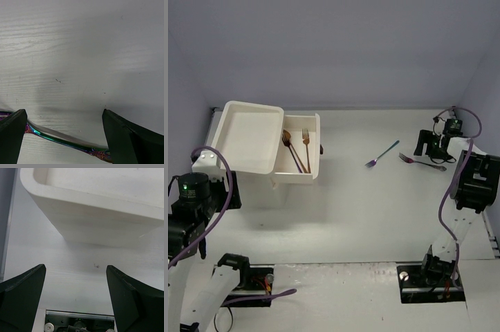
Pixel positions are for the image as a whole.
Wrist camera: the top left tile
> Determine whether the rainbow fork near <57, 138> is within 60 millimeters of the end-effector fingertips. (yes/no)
Yes
